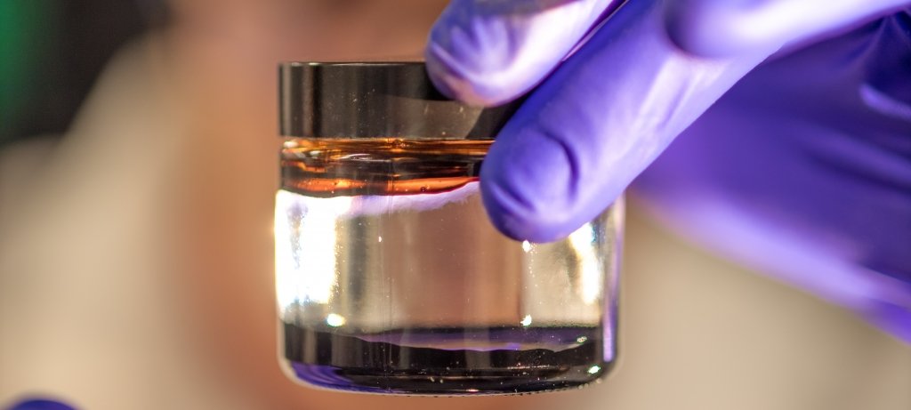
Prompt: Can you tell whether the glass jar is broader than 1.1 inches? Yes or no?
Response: yes

